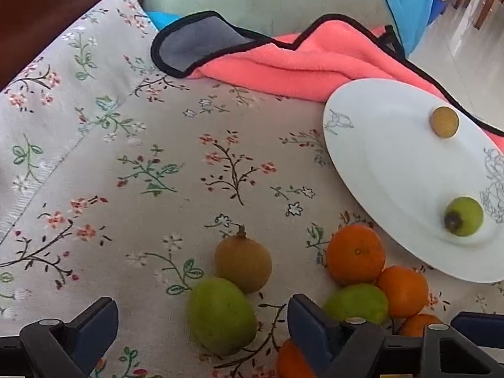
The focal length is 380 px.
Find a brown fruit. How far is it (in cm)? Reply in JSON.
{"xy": [240, 258], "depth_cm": 17.9}
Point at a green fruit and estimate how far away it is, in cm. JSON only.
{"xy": [220, 314], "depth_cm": 15.9}
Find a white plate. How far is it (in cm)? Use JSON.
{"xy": [403, 173], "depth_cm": 25.8}
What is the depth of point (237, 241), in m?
0.183
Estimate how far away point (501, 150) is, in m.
0.296
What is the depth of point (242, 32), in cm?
32.2
